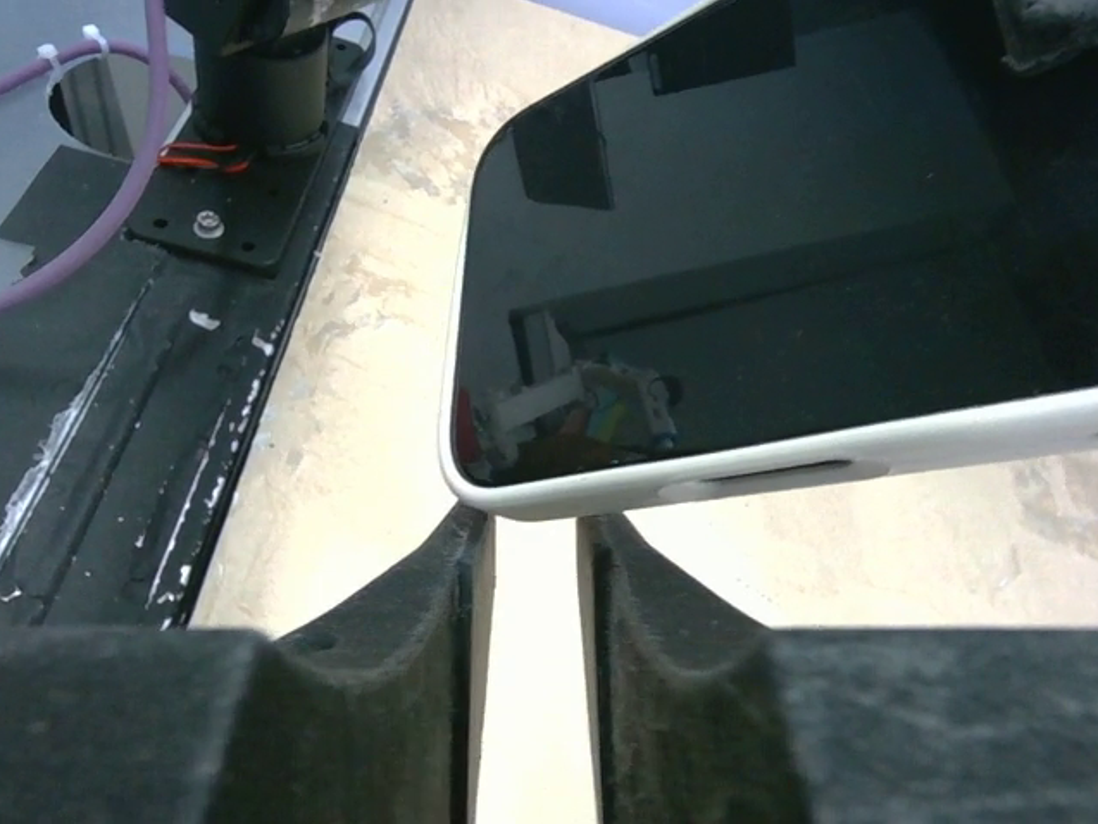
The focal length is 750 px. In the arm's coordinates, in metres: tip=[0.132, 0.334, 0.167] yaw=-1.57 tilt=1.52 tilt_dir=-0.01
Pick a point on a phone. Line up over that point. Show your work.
Phone: at (850, 259)
Where the gripper would land: (535, 498)
Gap right in the picture ≈ 0.015 m
Gap up in the picture ≈ -0.012 m (measured in the arm's xy plane; from this camera angle, the point appears above the landing spot)
Picture right, in the arm's axes = (cos(yaw), sin(yaw)) = (cos(-1.57), sin(-1.57)) = (0.001, -1.000)
Picture up, in the arm's axes = (-sin(yaw), cos(yaw)) = (1.000, 0.001)
Move = gap right × picture right + gap up × picture up = 0.015 × (0.001, -1.000) + (-0.012) × (1.000, 0.001) = (-0.012, -0.015) m
Target = tip + move = (0.132, 0.334) + (-0.012, -0.015) = (0.120, 0.319) m
Distance to move = √((-0.012)² + (-0.015)²) = 0.019 m
Lined up before moving (within 0.02 m)? 0.019 < 0.02, so yes
